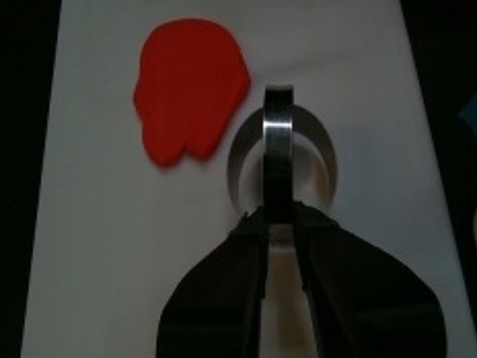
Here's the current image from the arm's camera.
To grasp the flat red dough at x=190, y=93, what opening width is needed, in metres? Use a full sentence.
The physical width of the flat red dough at x=190, y=93 comes out to 0.085 m.
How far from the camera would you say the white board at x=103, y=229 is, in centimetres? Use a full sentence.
Relative to the camera, the white board at x=103, y=229 sits at a depth of 22.2 cm.
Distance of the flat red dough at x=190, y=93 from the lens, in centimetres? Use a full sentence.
The depth of the flat red dough at x=190, y=93 is 22.0 cm.
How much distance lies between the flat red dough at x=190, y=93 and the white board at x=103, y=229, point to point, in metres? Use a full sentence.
The 3D distance between the flat red dough at x=190, y=93 and the white board at x=103, y=229 comes to 0.092 m.
